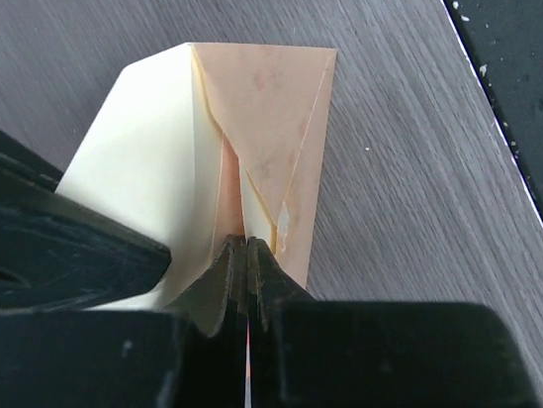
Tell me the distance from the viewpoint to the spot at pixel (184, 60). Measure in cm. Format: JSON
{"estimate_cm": 10}
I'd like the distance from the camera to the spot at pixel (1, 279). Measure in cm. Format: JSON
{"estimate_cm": 9}
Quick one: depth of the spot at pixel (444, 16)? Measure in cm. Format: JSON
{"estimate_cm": 17}
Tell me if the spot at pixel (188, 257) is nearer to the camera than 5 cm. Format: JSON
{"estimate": false}
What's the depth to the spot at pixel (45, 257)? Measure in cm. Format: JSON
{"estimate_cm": 9}
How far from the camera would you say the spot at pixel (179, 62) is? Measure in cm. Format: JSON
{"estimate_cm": 10}
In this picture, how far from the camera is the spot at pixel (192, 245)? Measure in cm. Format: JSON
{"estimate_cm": 12}
